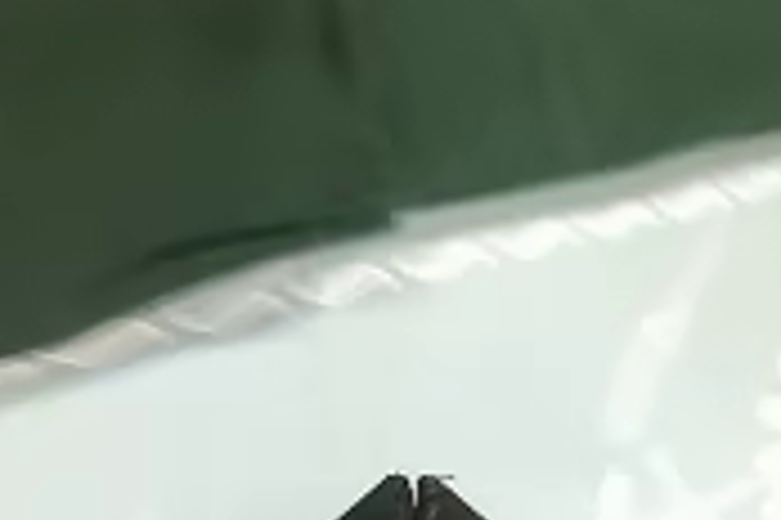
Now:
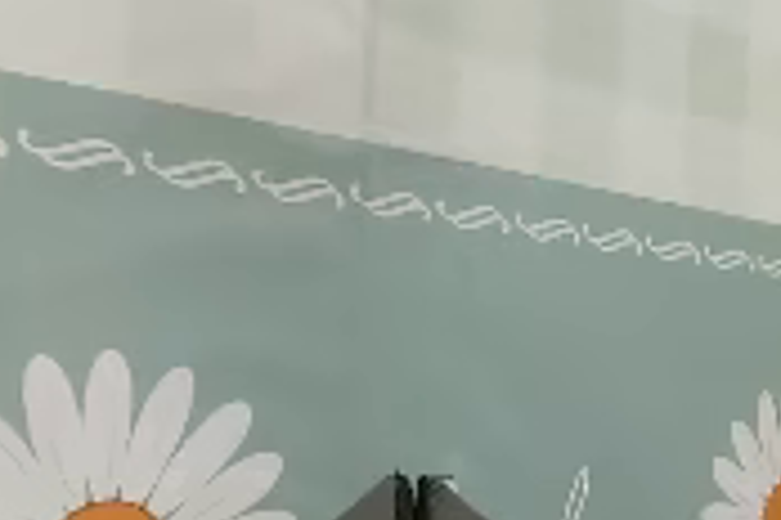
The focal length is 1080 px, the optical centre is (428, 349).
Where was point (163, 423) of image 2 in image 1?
out of view
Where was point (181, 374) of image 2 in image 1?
out of view
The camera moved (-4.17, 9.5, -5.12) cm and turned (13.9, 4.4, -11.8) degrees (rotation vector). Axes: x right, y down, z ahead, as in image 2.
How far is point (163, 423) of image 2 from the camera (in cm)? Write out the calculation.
In image 1: out of view, so can't triangulate
Depth by eye ≈ 30.2 cm
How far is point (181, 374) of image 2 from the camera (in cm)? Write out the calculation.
In image 1: out of view, so can't triangulate
Depth by eye ≈ 30.6 cm
